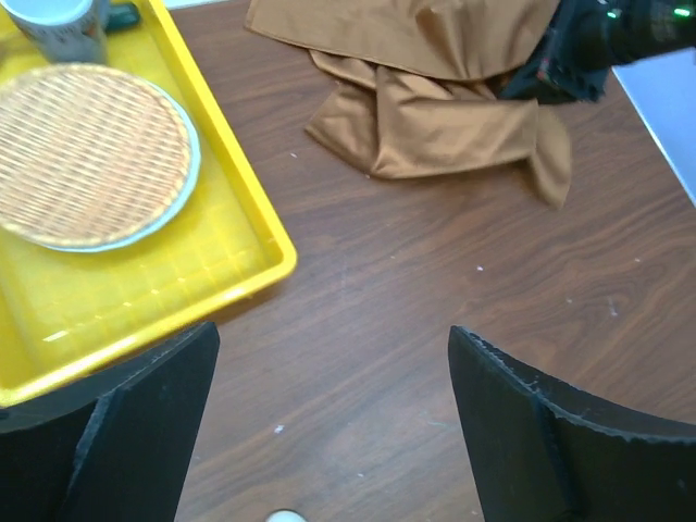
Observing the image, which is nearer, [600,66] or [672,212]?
[600,66]

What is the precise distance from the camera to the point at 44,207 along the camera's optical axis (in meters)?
0.355

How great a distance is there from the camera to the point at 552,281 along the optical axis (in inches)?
19.97

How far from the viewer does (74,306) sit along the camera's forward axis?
375 millimetres

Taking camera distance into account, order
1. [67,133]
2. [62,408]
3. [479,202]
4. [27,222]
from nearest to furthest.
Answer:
[62,408]
[27,222]
[67,133]
[479,202]

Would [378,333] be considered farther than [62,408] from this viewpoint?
Yes

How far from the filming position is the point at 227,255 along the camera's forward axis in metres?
0.420

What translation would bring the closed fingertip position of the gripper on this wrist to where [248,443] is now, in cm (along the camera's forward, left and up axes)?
(23.3, 8.8, -13.7)

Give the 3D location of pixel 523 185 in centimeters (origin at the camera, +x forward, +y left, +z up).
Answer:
(53.4, -21.3, 10.0)

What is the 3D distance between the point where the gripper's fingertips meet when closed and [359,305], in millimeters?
293

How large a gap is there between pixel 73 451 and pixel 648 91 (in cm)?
82.2

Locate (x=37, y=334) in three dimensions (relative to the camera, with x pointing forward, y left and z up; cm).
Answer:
(36.1, 27.4, -6.0)

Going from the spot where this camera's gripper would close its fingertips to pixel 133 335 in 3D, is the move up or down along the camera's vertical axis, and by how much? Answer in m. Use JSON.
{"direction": "down", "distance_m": 0.031}

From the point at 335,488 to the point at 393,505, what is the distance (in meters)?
0.058

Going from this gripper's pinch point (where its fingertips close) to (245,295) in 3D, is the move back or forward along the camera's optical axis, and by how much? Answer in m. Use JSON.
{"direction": "forward", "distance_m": 0.207}

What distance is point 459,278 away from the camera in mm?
477

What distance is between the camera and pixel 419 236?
1.570 ft

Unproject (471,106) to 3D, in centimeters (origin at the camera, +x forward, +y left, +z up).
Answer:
(47.9, -13.2, 18.0)

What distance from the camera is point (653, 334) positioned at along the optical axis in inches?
20.58

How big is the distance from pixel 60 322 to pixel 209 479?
7.46 inches

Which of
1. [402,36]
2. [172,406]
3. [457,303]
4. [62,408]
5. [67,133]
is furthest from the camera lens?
[402,36]

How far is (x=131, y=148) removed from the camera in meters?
0.391

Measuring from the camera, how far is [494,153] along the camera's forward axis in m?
0.465

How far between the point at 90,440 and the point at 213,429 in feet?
1.087

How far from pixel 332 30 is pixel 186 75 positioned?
214 mm

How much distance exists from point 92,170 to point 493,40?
1.475ft

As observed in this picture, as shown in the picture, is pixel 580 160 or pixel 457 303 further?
pixel 580 160
